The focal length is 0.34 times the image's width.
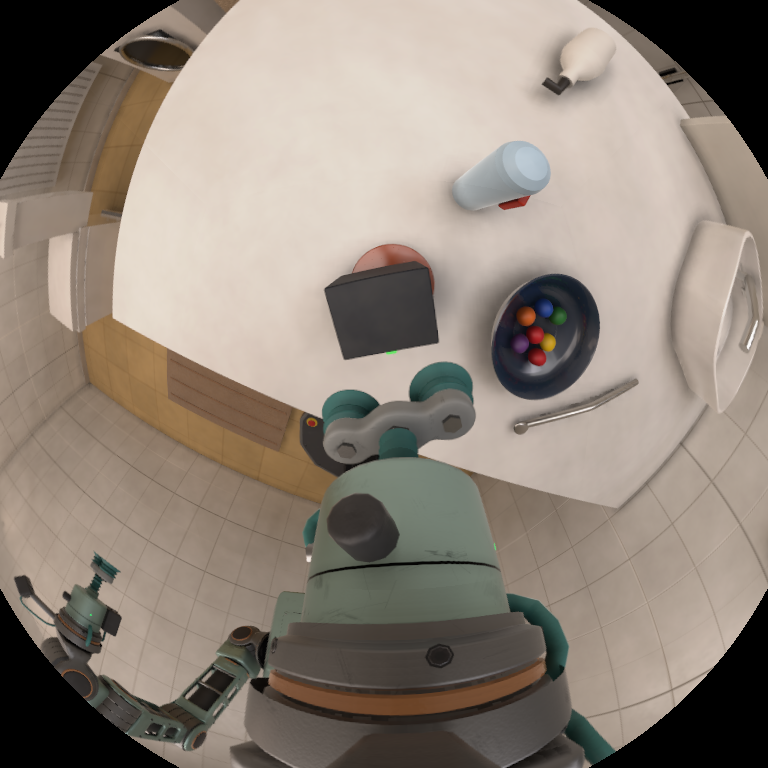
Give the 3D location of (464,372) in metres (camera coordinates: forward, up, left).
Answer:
(0.122, 0.006, -0.039)

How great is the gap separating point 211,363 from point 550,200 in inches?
20.93

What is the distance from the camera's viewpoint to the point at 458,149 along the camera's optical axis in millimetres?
206

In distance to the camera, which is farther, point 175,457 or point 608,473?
point 175,457

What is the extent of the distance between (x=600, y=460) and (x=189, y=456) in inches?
88.67

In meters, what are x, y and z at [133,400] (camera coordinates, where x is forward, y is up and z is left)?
(1.357, -0.127, 1.924)

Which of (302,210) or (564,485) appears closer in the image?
(302,210)

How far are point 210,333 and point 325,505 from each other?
0.364 meters

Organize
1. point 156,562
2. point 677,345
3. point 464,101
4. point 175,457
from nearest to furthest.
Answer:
1. point 464,101
2. point 677,345
3. point 156,562
4. point 175,457

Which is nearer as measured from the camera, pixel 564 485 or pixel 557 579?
pixel 564 485

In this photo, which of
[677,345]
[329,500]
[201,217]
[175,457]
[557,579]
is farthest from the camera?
[175,457]

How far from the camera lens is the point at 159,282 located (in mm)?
274

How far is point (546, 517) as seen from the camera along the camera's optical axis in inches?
37.31

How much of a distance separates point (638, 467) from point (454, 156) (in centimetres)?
93.3

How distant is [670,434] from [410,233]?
94.4 cm

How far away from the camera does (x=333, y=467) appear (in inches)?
48.05

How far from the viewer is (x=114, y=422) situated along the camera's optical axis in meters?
1.254

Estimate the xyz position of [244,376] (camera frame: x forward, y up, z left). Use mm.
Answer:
(357, 11, 210)

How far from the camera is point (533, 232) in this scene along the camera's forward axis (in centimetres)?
25.2

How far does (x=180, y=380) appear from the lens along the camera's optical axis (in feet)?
4.064

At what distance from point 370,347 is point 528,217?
0.256m

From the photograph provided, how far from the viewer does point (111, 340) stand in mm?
1105

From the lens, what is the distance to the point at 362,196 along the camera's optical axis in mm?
241
